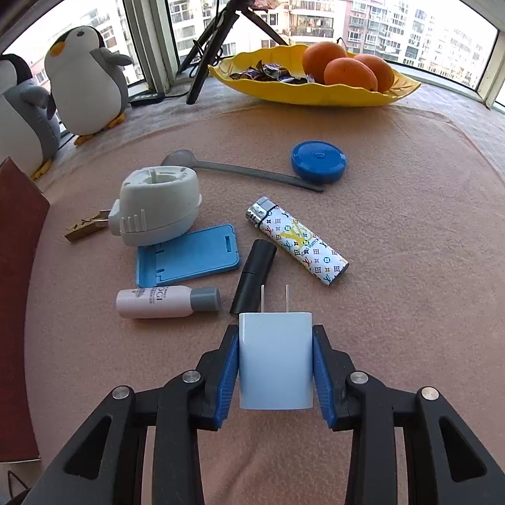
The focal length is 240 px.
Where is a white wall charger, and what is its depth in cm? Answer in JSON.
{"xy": [276, 365], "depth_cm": 10.1}
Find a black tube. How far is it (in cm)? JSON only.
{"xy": [255, 276], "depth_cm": 14.7}
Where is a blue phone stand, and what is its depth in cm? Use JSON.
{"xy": [191, 260], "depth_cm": 16.2}
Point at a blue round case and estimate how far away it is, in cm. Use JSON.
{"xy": [318, 161], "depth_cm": 19.0}
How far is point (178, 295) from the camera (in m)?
0.14
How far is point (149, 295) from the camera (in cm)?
13.5
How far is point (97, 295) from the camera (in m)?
0.15
